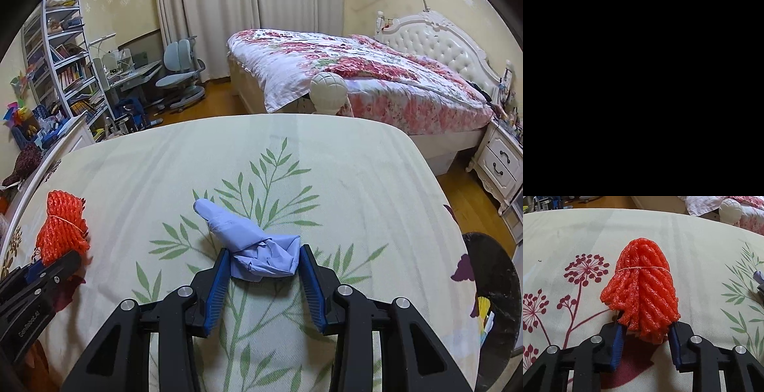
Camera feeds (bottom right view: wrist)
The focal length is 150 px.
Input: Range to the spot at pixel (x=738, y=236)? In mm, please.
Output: ~250 millimetres
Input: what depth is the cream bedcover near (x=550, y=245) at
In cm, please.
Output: ~19.5 centimetres
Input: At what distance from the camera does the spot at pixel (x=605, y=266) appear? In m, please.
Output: ~0.177 metres
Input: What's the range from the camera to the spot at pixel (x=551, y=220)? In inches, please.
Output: ~9.5 inches
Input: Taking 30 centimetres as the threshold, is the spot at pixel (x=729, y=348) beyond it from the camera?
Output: no
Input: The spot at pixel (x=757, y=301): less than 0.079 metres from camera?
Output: no
